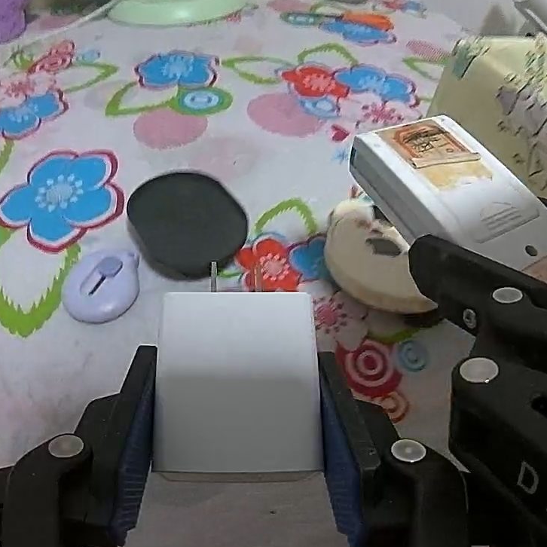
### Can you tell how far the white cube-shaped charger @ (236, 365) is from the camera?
Roughly 10.3cm

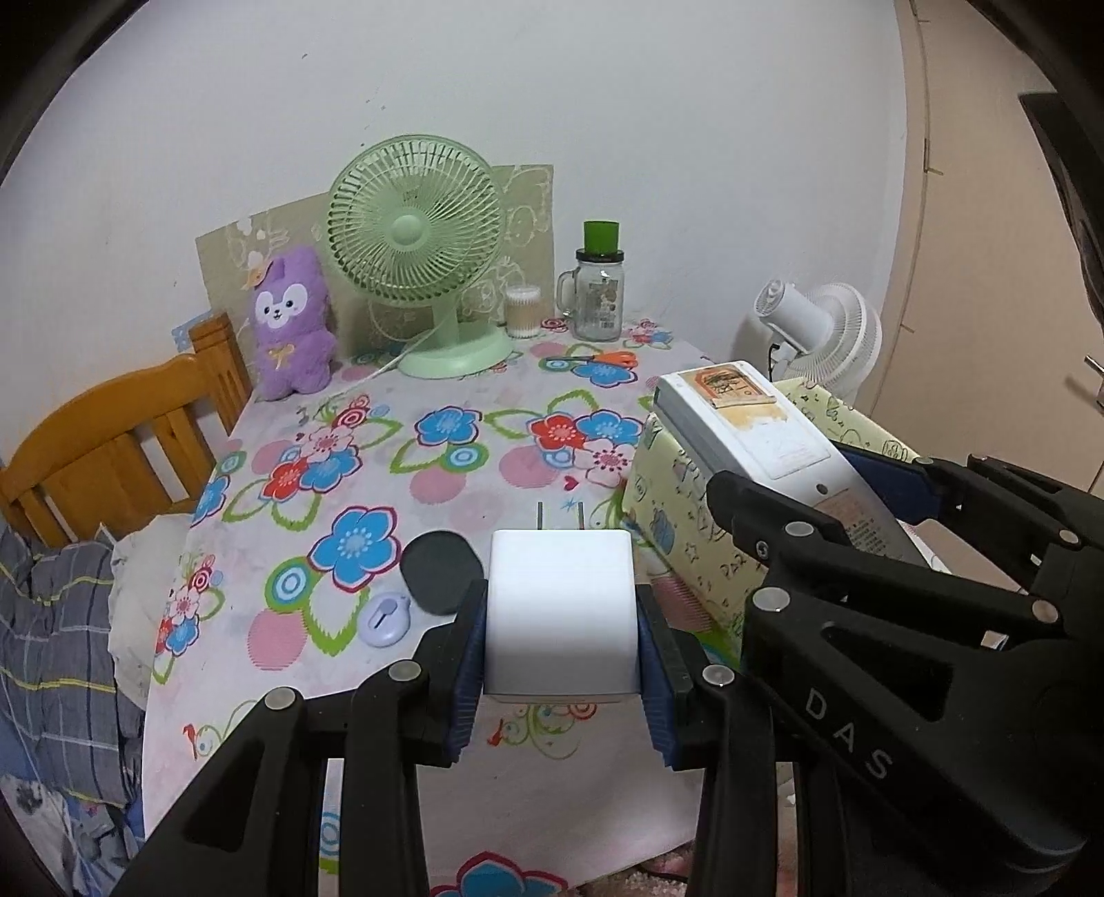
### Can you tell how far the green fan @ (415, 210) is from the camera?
Roughly 36.3cm

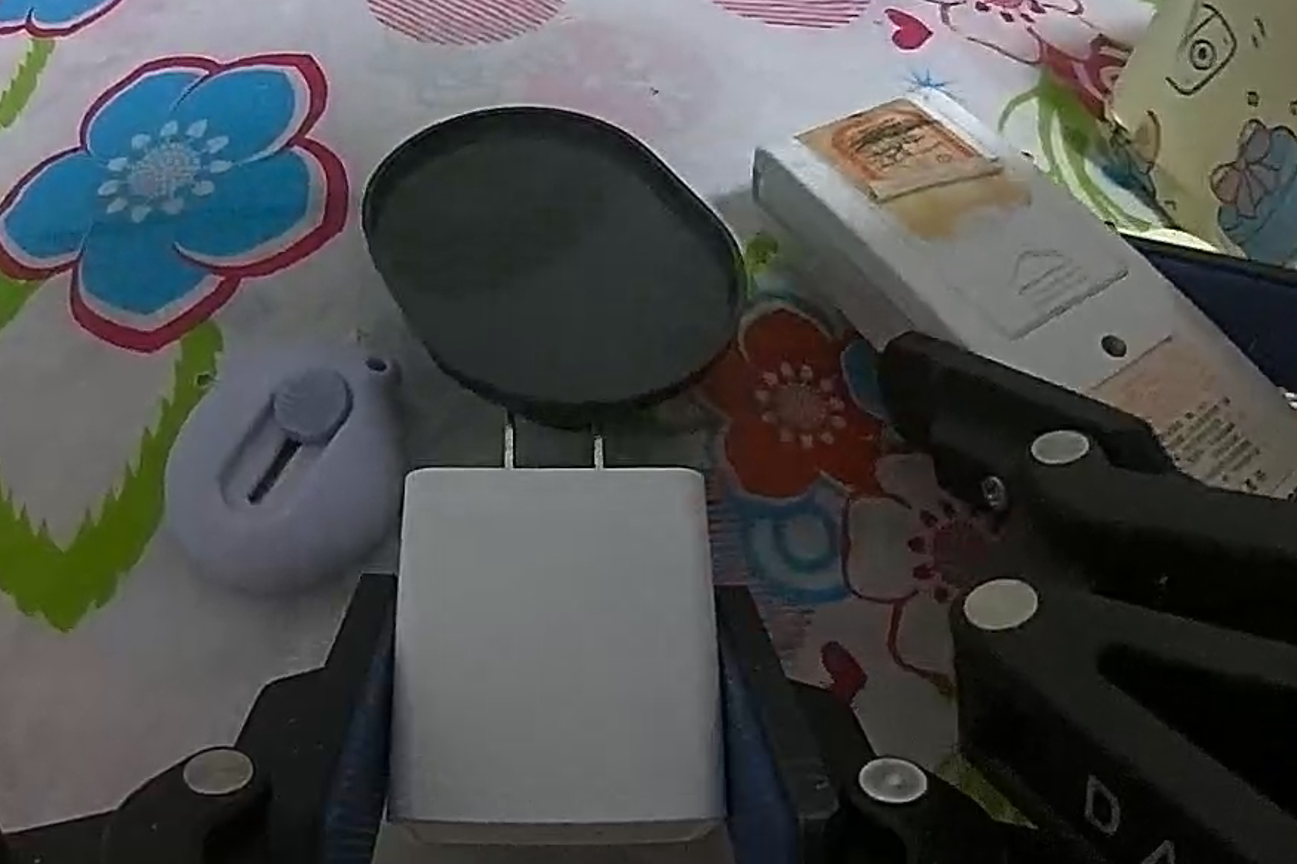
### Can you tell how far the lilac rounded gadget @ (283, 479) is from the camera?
Roughly 13.3cm

